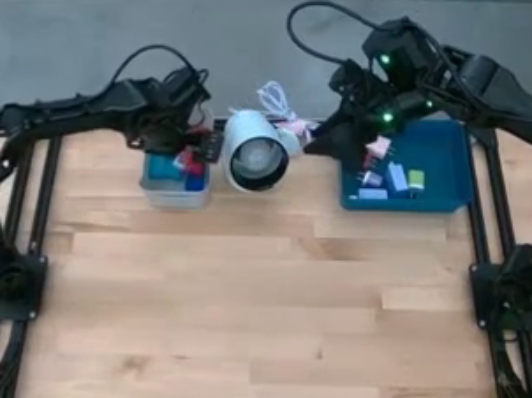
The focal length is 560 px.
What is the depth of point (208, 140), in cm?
98.3
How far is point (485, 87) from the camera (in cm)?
65.7
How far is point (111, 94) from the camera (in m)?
0.820
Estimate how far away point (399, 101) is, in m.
0.733
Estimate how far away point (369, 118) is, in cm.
76.0
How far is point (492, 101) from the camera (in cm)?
65.3
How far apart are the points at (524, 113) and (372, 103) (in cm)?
18.4
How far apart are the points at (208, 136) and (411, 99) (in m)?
0.382
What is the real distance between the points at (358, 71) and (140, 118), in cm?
32.4
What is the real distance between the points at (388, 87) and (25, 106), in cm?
48.2
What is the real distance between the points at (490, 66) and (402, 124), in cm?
13.1
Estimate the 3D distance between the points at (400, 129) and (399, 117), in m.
0.021
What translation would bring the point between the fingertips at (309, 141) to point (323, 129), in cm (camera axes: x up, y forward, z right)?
1.9, 0.6, 2.2
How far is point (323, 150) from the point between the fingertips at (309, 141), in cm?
4.9
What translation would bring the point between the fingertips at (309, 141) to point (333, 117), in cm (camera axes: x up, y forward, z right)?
3.6, -0.9, 3.6
